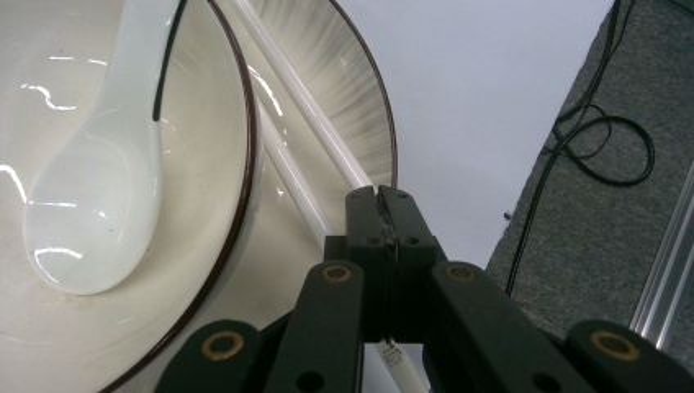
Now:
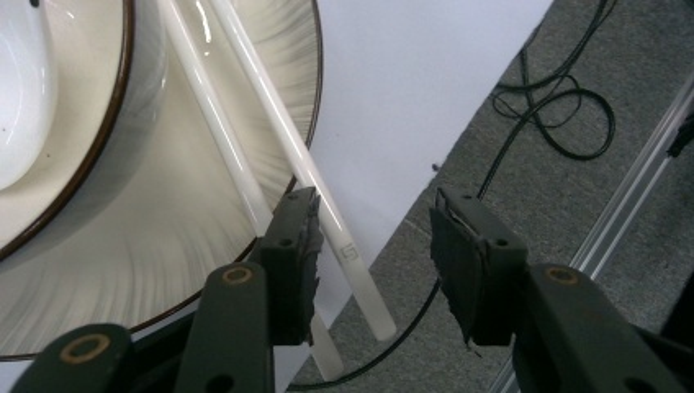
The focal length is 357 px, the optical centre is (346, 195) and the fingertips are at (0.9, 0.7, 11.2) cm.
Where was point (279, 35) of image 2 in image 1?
[347, 110]
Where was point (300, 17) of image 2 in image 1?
[366, 93]
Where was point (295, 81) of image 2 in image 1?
[367, 151]
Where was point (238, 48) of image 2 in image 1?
[319, 131]
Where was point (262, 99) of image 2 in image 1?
[346, 173]
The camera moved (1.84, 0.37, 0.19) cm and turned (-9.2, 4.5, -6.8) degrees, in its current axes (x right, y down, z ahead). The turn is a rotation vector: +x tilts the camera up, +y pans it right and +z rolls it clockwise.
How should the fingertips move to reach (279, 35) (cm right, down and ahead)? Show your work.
Same point in image 1: (347, 110)
Lens distortion: small
Without the rotation = (347, 110) rotated by (9.2, -4.5, 6.8) degrees = (332, 45)
Disparity in x = 332 - 279 = 53 px
Pixels from centre = 332 - 346 = -14 px
Depth = (focal length * move right - pixels from centre * move ahead) / disparity = (357 * 1.84 - (-14) * 0.19) / 53 = (656.88 - (-2.66)) / 53 = 659.54 / 53 = 12.4 cm
Right of the camera = (x - centre x) * depth / focal length = (279 - 346) * 12.4 / 357 = -2.3 cm
Down from the camera = (y - centre y) * depth / focal length = (35 - 195) * 12.4 / 357 = -5.6 cm
From the fingertips = (right, down, depth) - fingertips = (-2.3, -5.6, 12.4) - (0.9, 0.7, 11.2) = (-3.2, -6.3, 1.2) cm
Between the fingers? no
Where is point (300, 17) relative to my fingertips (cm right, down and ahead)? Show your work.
Same point in image 1: (366, 93)
Lens distortion: small
Without the rotation = (366, 93) rotated by (9.2, -4.5, 6.8) degrees = (354, 30)
Disparity in x = 354 - 300 = 54 px
Pixels from centre = 354 - 346 = 8 px
Depth = (focal length * move right - pixels from centre * move ahead) / disparity = (357 * 1.84 - 8 * 0.19) / 54 = (656.88 - 1.52) / 54 = 655.36 / 54 = 12.1 cm
Right of the camera = (x - centre x) * depth / focal length = (300 - 346) * 12.1 / 357 = -1.6 cm
Down from the camera = (y - centre y) * depth / focal length = (17 - 195) * 12.1 / 357 = -6.0 cm
From the fingertips = (right, down, depth) - fingertips = (-1.6, -6.0, 12.1) - (0.9, 0.7, 11.2) = (-2.5, -6.7, 0.9) cm
Between the fingers? no
